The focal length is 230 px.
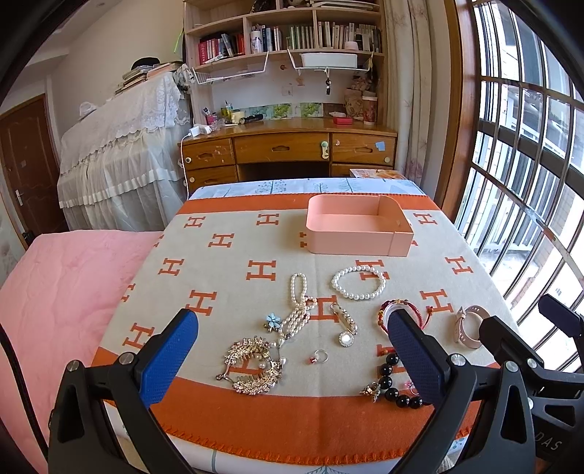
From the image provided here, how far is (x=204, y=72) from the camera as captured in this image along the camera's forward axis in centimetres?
106.4

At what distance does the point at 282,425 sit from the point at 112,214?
1.701 meters

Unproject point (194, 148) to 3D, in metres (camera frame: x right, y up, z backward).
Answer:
(-0.529, 0.543, -1.065)

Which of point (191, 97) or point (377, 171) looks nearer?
point (377, 171)

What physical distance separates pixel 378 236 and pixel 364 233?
0.95 inches

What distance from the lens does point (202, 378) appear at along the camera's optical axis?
214 mm

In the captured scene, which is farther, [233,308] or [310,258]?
[310,258]

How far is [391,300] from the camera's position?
0.897ft

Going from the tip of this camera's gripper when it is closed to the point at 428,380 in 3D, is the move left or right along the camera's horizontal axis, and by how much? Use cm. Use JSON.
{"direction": "right", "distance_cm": 5.1}

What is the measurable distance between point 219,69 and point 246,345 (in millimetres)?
1632

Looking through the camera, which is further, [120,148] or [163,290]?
[120,148]

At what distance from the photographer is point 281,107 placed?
4.453 feet

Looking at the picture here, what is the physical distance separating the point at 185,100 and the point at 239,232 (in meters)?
1.263

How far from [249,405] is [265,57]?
1.487m

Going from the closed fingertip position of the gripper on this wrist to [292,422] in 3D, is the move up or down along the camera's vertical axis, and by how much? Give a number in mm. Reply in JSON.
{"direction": "down", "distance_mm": 140}

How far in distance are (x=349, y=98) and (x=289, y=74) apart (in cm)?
44.0

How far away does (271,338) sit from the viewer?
25.6 cm

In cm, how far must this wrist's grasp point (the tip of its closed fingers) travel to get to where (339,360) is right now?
14.5

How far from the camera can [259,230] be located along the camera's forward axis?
433 millimetres

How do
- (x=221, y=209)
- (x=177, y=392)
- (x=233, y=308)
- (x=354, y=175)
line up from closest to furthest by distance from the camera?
(x=177, y=392) → (x=233, y=308) → (x=221, y=209) → (x=354, y=175)

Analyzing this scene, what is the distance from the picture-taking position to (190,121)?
1195mm

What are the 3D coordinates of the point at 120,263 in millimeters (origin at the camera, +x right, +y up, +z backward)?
(-555, -53, -577)

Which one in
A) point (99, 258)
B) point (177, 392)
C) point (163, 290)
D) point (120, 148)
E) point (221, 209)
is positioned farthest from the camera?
point (120, 148)

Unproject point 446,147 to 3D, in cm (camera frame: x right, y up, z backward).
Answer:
(66.6, 42.7, -71.9)

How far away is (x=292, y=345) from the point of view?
24.8cm

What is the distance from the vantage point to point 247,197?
55.2cm

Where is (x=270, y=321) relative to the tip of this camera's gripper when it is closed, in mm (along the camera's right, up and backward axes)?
(-24, -54, -129)
